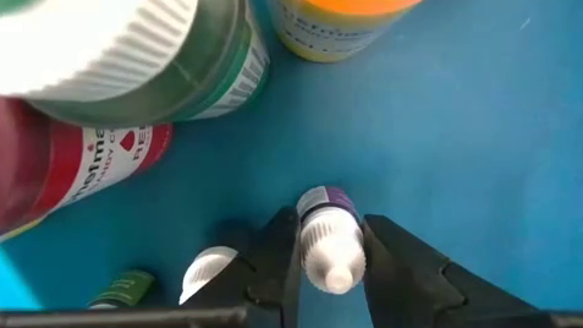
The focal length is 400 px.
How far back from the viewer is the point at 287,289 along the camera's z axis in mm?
66

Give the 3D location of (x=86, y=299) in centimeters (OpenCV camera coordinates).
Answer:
(-7.0, 4.6, 13.7)

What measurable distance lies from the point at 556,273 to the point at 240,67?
0.137 m

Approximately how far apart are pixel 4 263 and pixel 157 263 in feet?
0.168

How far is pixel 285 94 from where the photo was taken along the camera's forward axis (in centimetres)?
12.7

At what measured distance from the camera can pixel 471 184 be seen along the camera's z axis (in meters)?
0.132

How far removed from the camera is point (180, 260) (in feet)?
0.442

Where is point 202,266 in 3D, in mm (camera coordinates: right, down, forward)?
(-22, 25, 99)

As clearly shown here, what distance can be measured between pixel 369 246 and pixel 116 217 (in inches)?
3.40

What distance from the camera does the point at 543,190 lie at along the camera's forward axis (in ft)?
0.435

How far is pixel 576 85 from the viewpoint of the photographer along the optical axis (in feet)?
0.417

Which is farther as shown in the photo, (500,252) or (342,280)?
(500,252)

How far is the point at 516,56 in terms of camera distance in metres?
0.126

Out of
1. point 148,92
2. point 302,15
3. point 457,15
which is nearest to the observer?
point 148,92

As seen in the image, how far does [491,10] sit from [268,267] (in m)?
0.109

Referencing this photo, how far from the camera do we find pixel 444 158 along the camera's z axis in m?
0.130

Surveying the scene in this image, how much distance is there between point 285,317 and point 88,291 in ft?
0.343

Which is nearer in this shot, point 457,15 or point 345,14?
point 345,14

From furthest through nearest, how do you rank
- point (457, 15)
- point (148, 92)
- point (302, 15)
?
point (457, 15)
point (302, 15)
point (148, 92)

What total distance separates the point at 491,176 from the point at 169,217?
109mm

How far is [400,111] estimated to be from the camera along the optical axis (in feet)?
0.419

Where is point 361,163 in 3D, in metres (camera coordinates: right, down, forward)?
(0.023, 0.000, 0.130)

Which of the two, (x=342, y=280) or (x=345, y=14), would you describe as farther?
(x=342, y=280)
